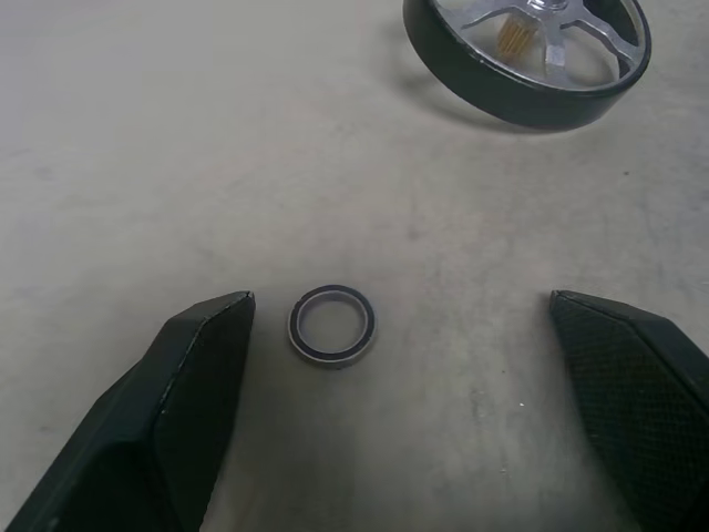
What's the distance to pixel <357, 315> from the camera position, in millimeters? Depth: 97 mm.
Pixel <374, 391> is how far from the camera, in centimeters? It's roughly 8.7 cm from the lens.
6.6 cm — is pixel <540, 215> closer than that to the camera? no
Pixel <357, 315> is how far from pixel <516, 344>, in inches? roughly 1.4 in
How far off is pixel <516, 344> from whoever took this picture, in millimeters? It's about 94 mm away.
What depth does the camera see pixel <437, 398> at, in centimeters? Close to 8.7 cm.
